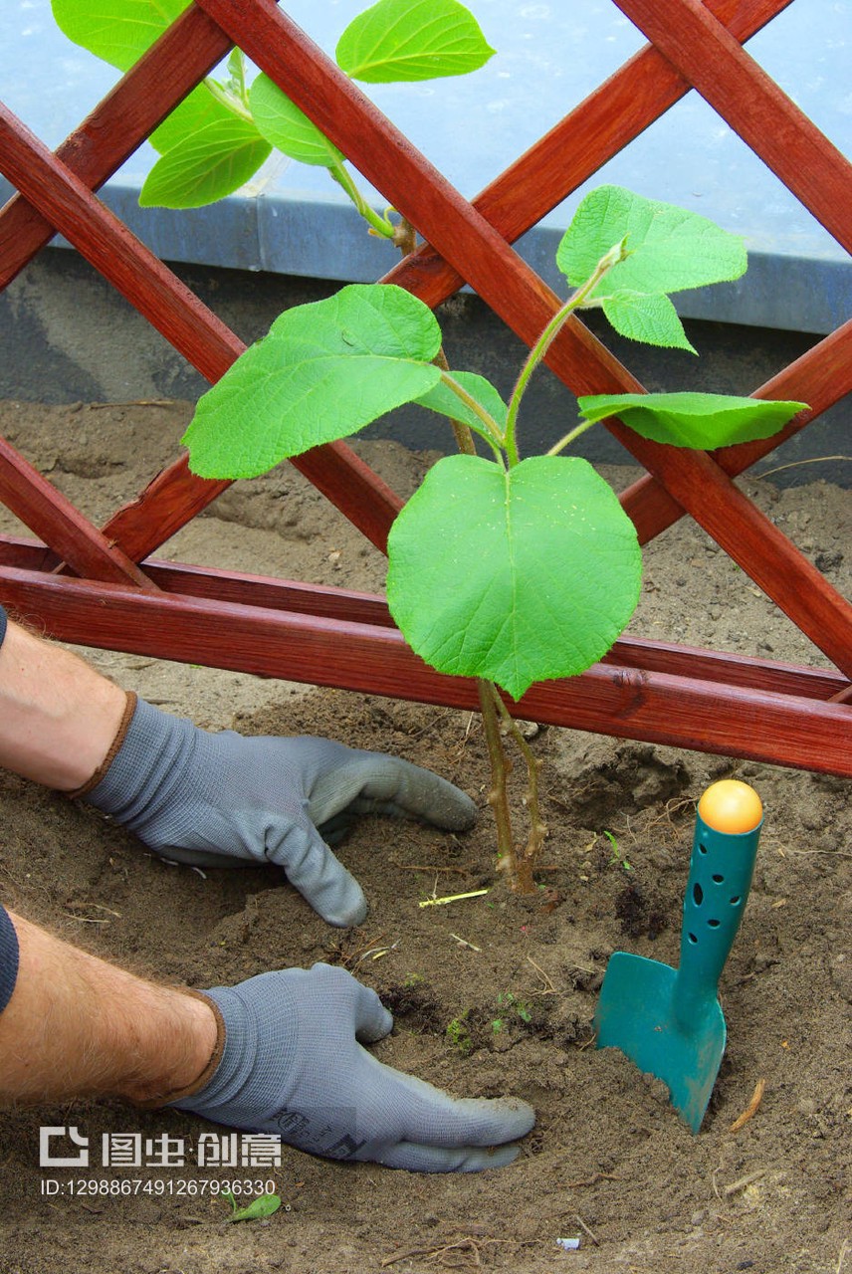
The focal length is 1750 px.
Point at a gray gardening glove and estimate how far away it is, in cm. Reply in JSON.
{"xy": [265, 799], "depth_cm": 114.6}
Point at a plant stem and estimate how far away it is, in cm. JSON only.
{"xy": [492, 706], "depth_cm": 107.4}
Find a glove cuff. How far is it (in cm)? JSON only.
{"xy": [206, 1069], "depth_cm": 98.4}
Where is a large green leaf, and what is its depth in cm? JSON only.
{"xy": [316, 380], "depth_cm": 93.1}
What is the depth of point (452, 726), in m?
1.289
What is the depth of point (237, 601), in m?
1.210
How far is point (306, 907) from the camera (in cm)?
113.3
